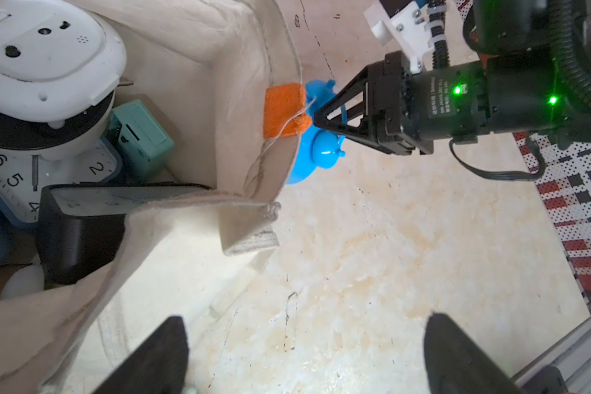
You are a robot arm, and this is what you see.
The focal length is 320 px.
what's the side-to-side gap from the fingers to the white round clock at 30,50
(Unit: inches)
7.8 inches left.

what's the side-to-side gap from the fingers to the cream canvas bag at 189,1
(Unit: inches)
3.4 inches left.

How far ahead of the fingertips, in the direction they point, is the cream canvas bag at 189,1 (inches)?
Around 7.8 inches.

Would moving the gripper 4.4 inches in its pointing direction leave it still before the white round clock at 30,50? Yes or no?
Yes.

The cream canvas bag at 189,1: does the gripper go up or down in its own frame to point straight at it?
Up.

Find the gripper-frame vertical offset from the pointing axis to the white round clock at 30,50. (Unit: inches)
1.7 inches up.

